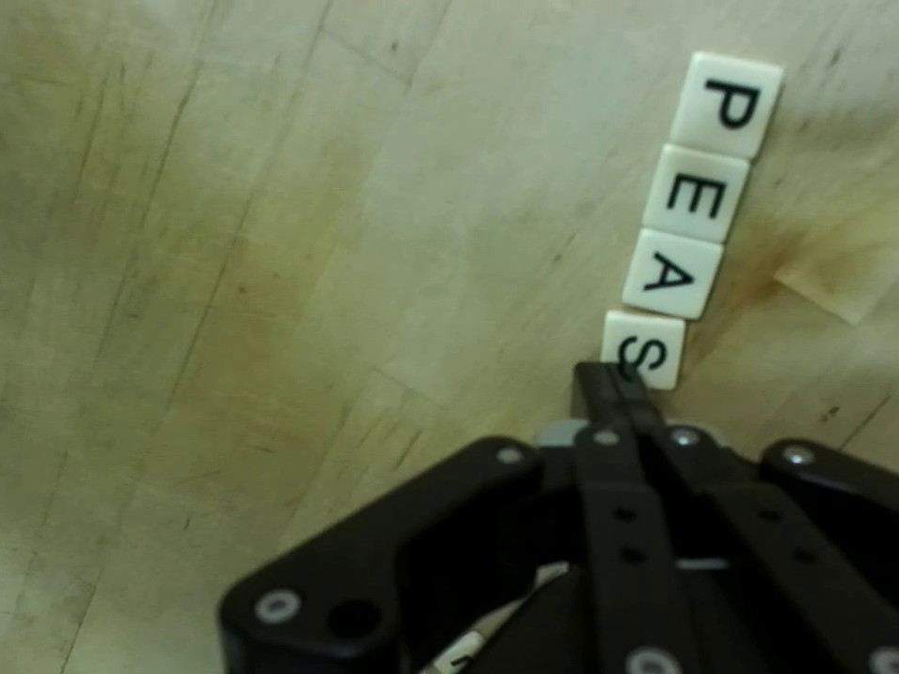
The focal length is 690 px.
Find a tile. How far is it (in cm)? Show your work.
Pixel: (700, 179)
Edges: (651, 183), (737, 204)
Apparent size = √((737 − 651)² + (204 − 183)²) = 89 px
Actual size ≈ 1.9 cm
Depth = focal length × actual size / apparent size = 690 × 1.9 / 89 = 14.7 cm
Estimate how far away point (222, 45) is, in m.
0.16
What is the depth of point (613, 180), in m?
0.16
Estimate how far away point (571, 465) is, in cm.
12.5
